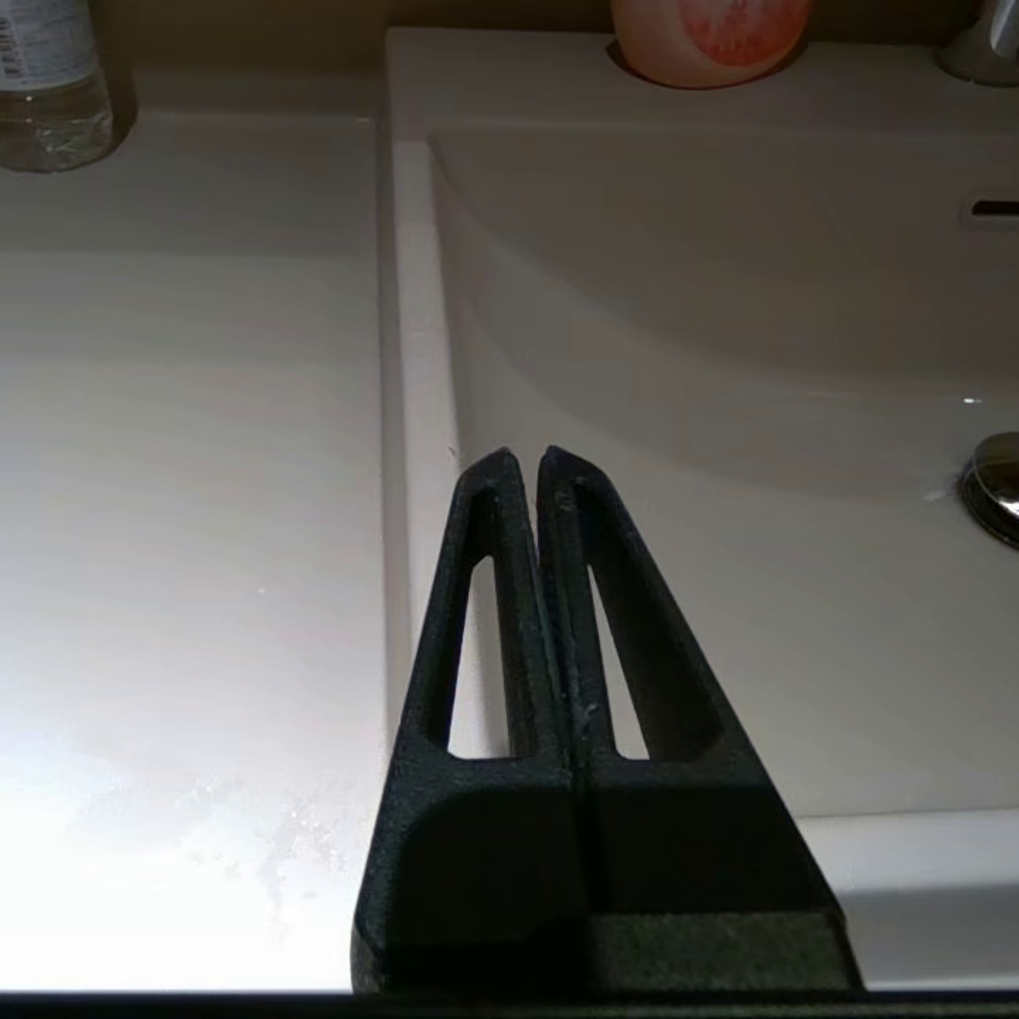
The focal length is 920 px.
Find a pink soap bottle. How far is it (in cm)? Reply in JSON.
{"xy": [701, 44], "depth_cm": 41.9}
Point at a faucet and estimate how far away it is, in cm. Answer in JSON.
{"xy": [984, 54], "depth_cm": 45.6}
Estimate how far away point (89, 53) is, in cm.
45.0
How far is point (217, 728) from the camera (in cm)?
27.4
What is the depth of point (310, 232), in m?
0.448
